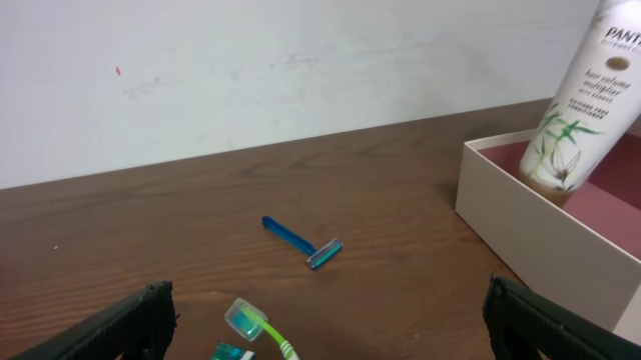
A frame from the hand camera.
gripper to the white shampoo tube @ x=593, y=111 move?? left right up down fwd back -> Right: 199 mm; up: 14 mm; forward: 164 mm
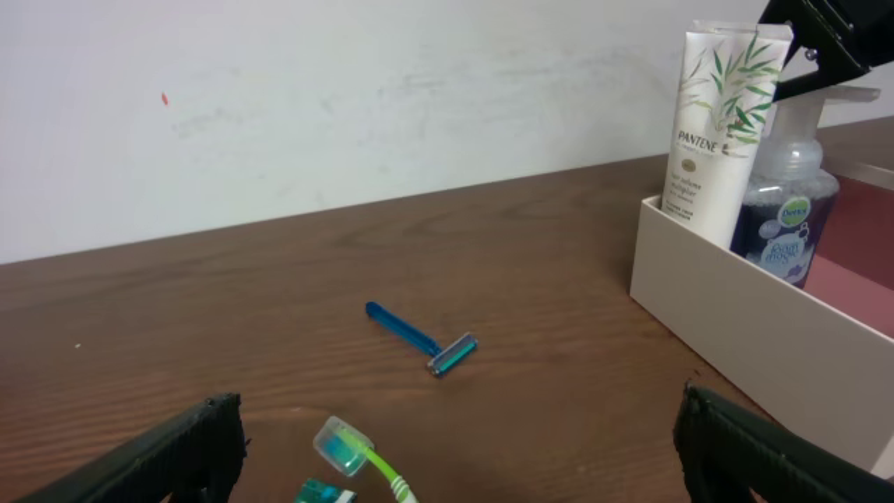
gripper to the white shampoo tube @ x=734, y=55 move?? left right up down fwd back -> Right: 166 mm; up: 60 mm; forward: 216 mm
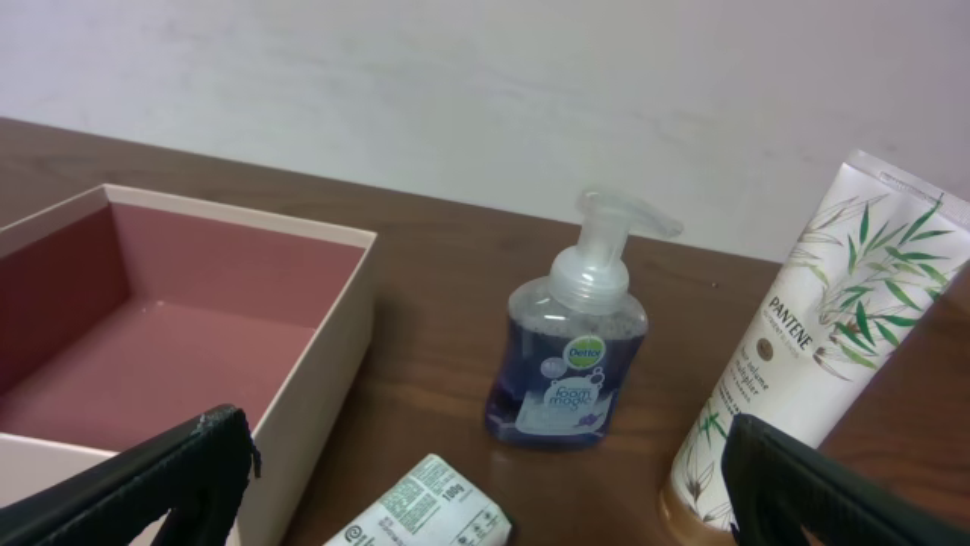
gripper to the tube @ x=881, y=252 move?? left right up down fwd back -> Right: 147 mm; up: 3 mm; forward: 95 mm
